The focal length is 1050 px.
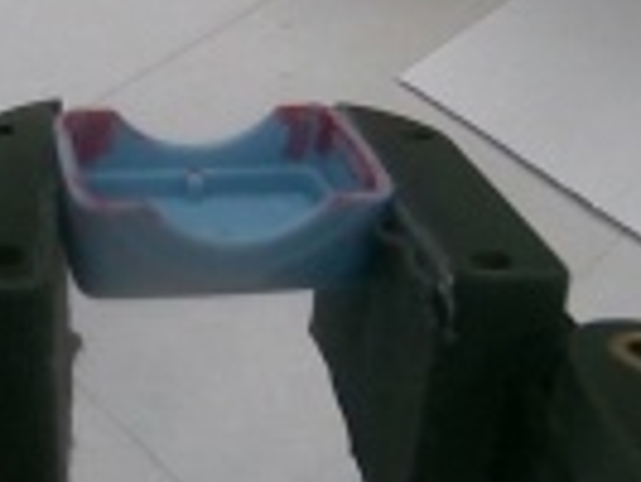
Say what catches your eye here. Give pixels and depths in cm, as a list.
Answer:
- small blue cap (214,200): 7.7 cm

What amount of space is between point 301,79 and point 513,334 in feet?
0.543

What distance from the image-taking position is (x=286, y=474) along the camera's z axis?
165mm

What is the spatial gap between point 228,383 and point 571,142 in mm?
91

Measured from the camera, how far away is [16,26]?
22.4cm

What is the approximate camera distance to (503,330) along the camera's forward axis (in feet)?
0.214

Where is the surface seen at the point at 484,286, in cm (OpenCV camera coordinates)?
(0.9, 0.3, 6.4)

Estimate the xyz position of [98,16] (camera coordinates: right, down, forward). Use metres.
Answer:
(-0.049, -0.050, 0.229)

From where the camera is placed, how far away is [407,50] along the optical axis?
0.774 feet

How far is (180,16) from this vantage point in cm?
23.3

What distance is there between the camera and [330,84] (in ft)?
0.740

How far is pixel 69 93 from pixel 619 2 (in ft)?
0.420

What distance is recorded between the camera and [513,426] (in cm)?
6.6

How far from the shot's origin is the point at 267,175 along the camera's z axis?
0.079 metres

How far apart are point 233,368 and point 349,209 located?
10.5 centimetres
